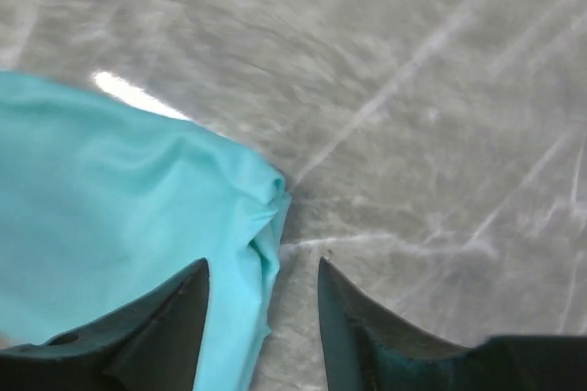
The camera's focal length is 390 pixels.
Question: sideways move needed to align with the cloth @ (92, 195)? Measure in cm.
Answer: left: 12.9 centimeters

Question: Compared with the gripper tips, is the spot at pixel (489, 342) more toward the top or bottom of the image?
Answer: bottom

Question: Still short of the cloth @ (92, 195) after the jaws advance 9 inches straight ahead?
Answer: no

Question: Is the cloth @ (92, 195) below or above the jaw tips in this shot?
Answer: above

